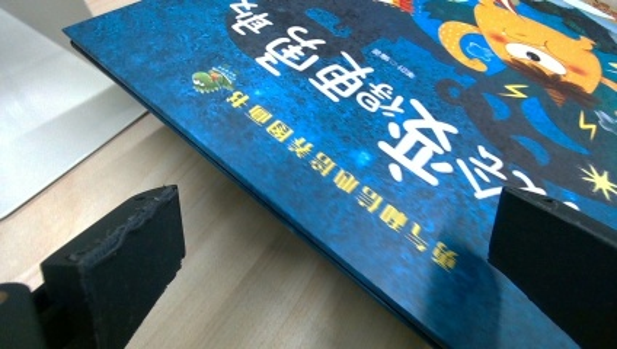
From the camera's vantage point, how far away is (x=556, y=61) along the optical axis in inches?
7.34

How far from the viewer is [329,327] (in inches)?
4.74

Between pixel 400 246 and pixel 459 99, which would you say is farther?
pixel 459 99

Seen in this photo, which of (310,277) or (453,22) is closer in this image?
(310,277)

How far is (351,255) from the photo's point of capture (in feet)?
0.277

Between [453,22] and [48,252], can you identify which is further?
[453,22]

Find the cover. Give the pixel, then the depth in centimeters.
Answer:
(379, 146), 10.9 centimeters

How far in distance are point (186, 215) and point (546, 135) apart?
0.163 meters

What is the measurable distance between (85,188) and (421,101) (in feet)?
0.486

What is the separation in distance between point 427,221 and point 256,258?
0.229 feet

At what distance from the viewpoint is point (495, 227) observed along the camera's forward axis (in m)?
0.086

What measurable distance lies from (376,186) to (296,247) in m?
0.052

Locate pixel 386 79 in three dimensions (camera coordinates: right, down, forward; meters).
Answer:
(0.036, -0.043, 0.142)

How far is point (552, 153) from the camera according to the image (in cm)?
13.2

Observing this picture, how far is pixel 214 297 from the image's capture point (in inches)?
4.69

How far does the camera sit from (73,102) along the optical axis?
152 mm

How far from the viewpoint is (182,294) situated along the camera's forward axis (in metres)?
0.118

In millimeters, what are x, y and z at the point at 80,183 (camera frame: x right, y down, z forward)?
(-96, 4, 133)
